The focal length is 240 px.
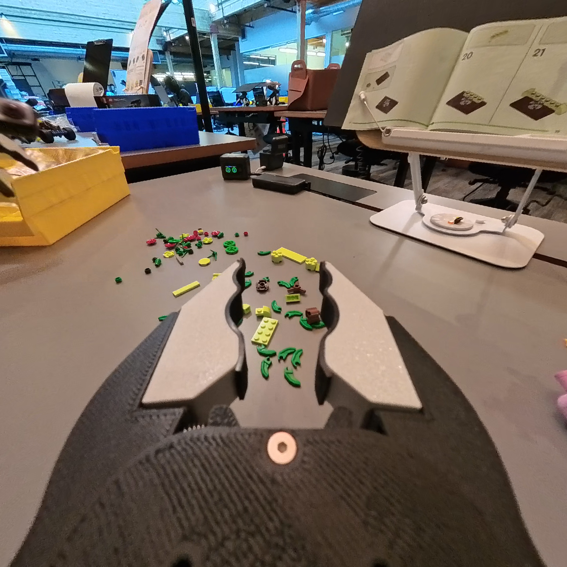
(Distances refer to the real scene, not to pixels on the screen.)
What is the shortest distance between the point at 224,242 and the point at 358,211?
0.276 meters

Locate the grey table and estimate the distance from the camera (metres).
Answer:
(76, 322), 0.250 metres

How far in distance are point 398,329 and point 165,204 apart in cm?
57.4

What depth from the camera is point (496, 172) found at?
1.574 meters

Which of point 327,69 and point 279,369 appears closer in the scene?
point 279,369

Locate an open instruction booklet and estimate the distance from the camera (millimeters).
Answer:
(460,76), 276 millimeters

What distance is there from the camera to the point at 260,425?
0.168 m

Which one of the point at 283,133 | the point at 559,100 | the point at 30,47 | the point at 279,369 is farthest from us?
the point at 30,47

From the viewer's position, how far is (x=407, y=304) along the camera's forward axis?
0.262 meters

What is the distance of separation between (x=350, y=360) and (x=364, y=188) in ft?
2.010

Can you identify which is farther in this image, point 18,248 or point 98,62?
point 98,62

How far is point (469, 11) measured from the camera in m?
0.272

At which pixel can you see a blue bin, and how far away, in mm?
(144, 127), 710 mm

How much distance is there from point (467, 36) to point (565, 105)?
13.5 cm

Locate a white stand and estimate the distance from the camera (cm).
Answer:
(460, 233), 37.1 cm

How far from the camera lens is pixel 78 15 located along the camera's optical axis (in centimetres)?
443.5

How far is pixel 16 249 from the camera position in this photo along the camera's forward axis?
14.90 inches

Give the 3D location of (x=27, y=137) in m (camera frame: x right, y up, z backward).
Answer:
(-0.362, 0.207, -0.336)

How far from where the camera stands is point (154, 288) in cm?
29.2

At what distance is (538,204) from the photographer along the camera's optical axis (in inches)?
87.33

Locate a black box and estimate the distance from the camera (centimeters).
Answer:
[234, 165], 65.0 centimeters

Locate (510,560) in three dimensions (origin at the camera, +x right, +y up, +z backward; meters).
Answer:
(0.035, -0.043, -0.037)
